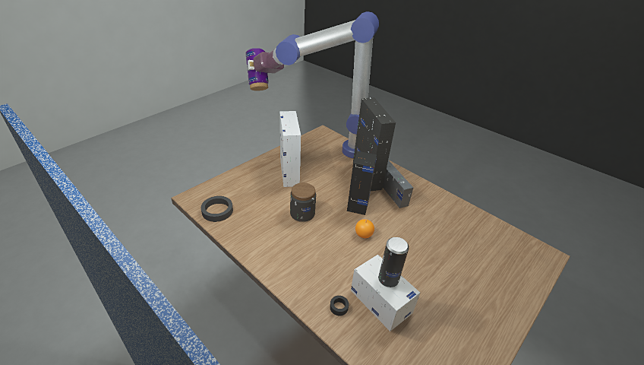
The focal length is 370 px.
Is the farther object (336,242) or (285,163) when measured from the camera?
(285,163)

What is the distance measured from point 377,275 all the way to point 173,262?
1.485 m

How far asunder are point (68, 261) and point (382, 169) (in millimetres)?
1813

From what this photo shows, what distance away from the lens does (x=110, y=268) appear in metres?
0.603

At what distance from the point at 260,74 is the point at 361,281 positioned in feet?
2.953

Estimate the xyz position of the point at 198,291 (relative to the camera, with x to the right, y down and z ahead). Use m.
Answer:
(-0.641, 0.566, 1.935)

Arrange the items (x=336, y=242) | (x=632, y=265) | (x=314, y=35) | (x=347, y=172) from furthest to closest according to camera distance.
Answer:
1. (x=632, y=265)
2. (x=347, y=172)
3. (x=314, y=35)
4. (x=336, y=242)

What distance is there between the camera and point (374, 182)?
4.433 feet

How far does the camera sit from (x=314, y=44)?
126.4cm

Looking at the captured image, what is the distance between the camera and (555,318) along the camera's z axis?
76.11 inches

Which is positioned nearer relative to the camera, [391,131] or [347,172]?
[391,131]

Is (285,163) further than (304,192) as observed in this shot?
Yes

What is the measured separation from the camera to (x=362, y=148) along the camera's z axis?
1.387 meters

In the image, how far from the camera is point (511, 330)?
3.168 ft

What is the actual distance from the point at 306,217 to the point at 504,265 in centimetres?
62.8

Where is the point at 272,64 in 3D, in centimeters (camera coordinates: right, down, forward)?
(-18.2, -43.3, 136.6)

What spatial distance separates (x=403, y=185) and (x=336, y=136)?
19.53 inches

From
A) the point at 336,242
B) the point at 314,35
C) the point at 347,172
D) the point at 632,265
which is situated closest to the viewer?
the point at 336,242

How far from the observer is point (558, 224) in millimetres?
2496

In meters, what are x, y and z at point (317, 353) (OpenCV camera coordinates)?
(-0.019, 0.786, 1.716)

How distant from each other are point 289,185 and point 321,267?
382 mm

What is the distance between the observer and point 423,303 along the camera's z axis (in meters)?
1.013

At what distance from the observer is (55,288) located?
190.0cm
